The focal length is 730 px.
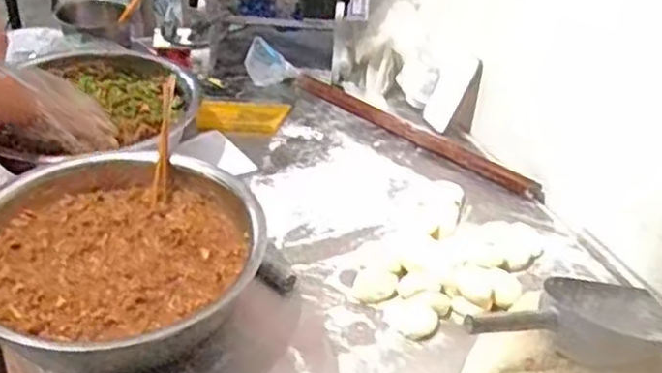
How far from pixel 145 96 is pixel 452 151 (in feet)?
1.890

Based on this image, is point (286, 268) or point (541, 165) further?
point (541, 165)

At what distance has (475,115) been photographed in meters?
1.441

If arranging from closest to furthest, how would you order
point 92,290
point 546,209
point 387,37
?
1. point 92,290
2. point 546,209
3. point 387,37

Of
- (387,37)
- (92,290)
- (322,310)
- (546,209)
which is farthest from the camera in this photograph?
(387,37)

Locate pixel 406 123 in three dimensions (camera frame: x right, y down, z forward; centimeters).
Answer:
(14.8, -12.2, 141.8)

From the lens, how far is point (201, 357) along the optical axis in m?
0.957

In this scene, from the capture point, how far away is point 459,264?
1085 millimetres

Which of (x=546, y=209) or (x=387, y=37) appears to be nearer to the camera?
(x=546, y=209)

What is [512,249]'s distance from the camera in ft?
3.746

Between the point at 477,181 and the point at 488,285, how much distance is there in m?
0.299

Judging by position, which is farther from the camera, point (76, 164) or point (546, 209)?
point (546, 209)

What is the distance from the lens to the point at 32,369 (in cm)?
180.6

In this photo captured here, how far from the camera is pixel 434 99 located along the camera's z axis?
4.841 feet

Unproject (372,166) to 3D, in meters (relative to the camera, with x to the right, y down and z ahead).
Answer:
(0.075, -0.037, 1.336)

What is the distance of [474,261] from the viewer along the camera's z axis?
1.099 m

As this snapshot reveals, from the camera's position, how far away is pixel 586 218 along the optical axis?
1225 millimetres

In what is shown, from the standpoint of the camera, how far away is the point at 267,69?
5.061ft

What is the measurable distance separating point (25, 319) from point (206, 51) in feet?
2.488

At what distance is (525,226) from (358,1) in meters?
0.556

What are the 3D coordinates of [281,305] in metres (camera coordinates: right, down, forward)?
(-0.072, 0.172, 1.059)

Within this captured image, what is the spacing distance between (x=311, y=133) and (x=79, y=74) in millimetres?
439

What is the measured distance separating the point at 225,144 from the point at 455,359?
0.616 metres
